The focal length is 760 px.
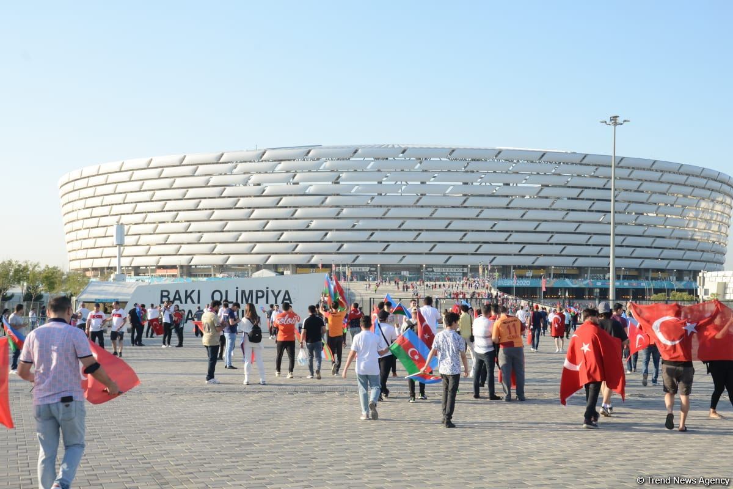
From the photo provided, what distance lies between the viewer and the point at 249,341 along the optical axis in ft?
44.5

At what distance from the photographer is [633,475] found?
6113mm

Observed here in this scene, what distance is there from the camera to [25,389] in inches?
498

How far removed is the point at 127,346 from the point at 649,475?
21.1m

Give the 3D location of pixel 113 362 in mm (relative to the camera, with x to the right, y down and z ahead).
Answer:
(-2098, 980, 6297)

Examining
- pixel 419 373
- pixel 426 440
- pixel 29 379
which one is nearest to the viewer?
pixel 29 379

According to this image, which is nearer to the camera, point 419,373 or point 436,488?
point 436,488

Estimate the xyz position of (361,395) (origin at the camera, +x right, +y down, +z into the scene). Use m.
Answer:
(-0.06, 1.86, 9.34)

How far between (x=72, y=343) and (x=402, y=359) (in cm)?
661

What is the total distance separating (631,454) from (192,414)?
5.34m

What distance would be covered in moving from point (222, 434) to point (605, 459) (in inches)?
154

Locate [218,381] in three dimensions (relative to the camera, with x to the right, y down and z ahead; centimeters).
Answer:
(-266, 245, 1362)

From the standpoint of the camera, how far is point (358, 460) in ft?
22.1

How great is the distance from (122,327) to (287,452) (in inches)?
502

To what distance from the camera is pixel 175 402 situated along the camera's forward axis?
10.9 metres

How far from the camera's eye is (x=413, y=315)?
13.3 metres

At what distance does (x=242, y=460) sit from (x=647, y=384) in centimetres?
918

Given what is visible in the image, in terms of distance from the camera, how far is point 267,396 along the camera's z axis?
38.3 ft

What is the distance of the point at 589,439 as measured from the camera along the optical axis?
798cm

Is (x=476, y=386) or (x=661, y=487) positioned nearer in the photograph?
(x=661, y=487)

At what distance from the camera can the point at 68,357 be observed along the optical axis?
5.29 m

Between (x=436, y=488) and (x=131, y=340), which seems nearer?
(x=436, y=488)

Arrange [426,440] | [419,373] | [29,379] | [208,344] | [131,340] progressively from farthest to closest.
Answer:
[131,340] > [208,344] > [419,373] > [426,440] > [29,379]
